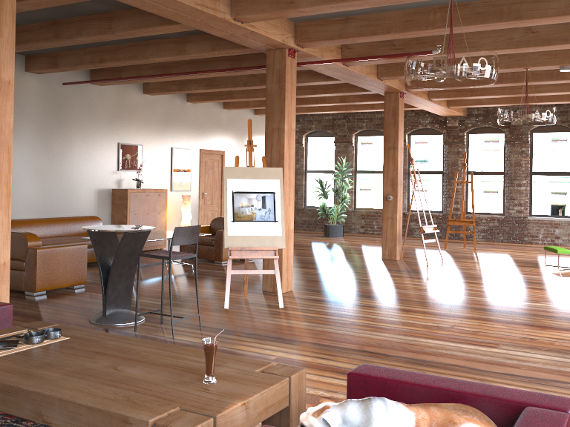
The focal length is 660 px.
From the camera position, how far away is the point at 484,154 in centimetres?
1627

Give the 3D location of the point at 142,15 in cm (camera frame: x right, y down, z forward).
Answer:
(-164, -228, 737)

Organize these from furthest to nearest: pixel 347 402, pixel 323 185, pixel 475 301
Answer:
pixel 323 185
pixel 475 301
pixel 347 402

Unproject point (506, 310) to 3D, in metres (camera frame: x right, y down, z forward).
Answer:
(2.47, 1.08, 7.55)

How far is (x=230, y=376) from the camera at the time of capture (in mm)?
2882

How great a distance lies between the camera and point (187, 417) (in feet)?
7.80

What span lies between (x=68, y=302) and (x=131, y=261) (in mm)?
1367

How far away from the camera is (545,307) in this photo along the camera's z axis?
7848 mm

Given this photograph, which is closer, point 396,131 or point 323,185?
point 396,131

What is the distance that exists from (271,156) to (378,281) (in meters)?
2.58

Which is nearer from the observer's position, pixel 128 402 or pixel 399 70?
pixel 128 402

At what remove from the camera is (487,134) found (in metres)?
16.2

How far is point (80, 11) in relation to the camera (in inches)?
299

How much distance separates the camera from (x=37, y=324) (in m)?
3.77

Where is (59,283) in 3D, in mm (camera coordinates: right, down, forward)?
(-2755, 855, 7963)

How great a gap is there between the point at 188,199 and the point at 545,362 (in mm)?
9087

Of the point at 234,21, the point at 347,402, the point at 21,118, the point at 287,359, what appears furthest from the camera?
the point at 21,118

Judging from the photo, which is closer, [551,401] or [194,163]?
[551,401]

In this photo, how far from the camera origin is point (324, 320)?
22.2 feet

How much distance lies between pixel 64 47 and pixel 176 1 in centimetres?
444

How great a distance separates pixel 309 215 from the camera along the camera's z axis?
1836cm

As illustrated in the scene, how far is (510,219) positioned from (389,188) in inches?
199

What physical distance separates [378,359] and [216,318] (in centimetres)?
199
